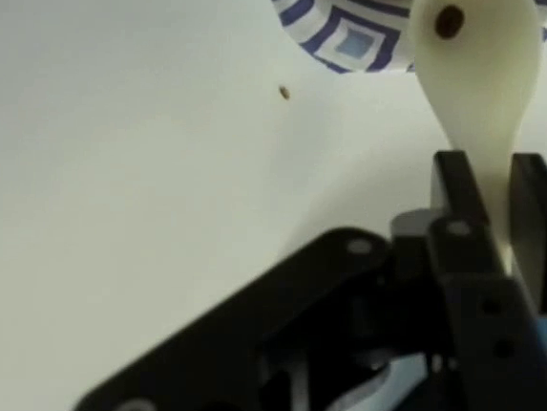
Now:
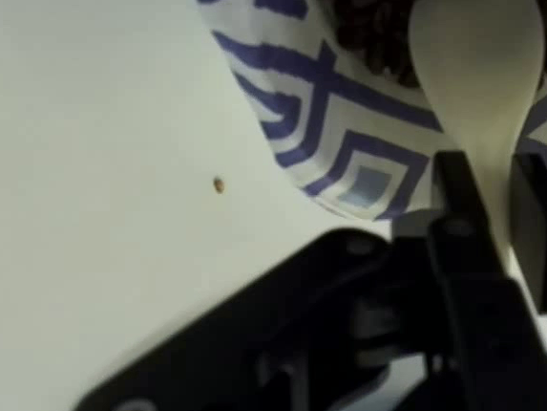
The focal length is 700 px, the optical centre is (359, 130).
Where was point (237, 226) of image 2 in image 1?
[313, 127]
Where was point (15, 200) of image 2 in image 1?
[139, 152]
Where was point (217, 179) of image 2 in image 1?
[281, 87]
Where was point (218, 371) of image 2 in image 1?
on the gripper
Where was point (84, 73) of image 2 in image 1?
[156, 22]
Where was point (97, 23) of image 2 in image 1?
out of view
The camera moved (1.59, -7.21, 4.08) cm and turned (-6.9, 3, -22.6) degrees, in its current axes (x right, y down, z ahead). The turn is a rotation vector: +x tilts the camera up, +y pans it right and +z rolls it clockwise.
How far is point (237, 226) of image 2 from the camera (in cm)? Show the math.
In image 1: (313, 127)
Lens distortion: small
With the camera's turn undone = (313, 127) rotated by (6.9, -3, 22.6) degrees = (298, 19)
Shift in y = 19 − 226 = -207 px
Pixels from centre = 19 − 130 = -111 px
Depth = (focal length × move down − pixels from centre × move ahead) / shift = (700 × (-7.21) − (-111) × 4.08) / (-207) = (-5047 − (-452.88)) / (-207) = -4594.12 / (-207) = 22.2 cm
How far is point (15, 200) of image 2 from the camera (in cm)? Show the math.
In image 1: (139, 152)
Lens distortion: small
With the camera's turn undone = (139, 152) rotated by (6.9, -3, 22.6) degrees = (122, -27)
Shift in y = -27 − 200 = -227 px
Pixels from centre = -27 − 130 = -157 px
Depth = (focal length × move down − pixels from centre × move ahead) / shift = (700 × (-7.21) − (-157) × 4.08) / (-227) = (-5047 − (-640.56)) / (-227) = -4406.44 / (-227) = 19.4 cm
